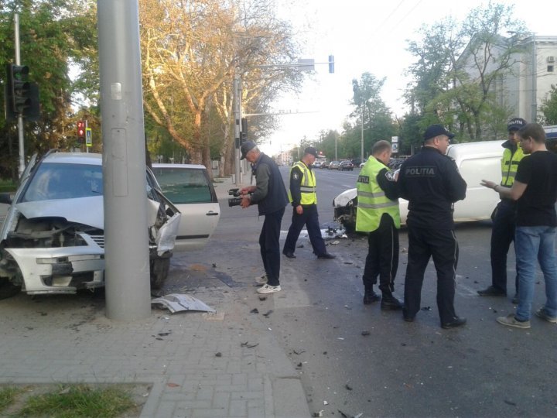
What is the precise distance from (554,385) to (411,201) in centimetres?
208

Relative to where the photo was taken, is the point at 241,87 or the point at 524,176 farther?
the point at 241,87

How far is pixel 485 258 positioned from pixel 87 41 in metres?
21.3

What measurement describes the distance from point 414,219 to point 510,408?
6.82 feet

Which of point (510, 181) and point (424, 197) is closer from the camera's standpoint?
point (424, 197)

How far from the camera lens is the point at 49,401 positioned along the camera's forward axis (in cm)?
358

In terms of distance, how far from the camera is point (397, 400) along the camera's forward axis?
12.6 ft

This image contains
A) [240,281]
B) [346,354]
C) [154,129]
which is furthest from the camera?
[154,129]

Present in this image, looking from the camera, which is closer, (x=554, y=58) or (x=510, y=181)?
(x=510, y=181)

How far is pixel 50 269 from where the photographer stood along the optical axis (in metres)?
5.46

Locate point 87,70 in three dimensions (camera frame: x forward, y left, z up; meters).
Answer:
(27.62, 9.73, 7.05)

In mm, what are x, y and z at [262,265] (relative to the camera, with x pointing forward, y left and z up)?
(8625, 253, -894)

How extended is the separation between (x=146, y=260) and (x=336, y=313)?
211 cm

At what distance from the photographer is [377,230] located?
5965mm

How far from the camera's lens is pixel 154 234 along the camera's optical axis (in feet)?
21.6

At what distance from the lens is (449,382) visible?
13.5ft

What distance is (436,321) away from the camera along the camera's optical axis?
5.51 m

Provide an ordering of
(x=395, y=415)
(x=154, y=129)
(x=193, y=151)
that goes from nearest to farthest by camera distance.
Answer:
(x=395, y=415), (x=193, y=151), (x=154, y=129)

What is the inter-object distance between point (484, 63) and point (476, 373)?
4505cm

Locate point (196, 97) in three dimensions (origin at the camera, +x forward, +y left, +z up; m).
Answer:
(29.80, 4.54, 6.15)

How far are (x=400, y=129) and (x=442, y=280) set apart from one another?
60.3 m

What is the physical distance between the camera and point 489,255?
29.3 feet

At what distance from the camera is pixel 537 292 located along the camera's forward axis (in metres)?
6.46
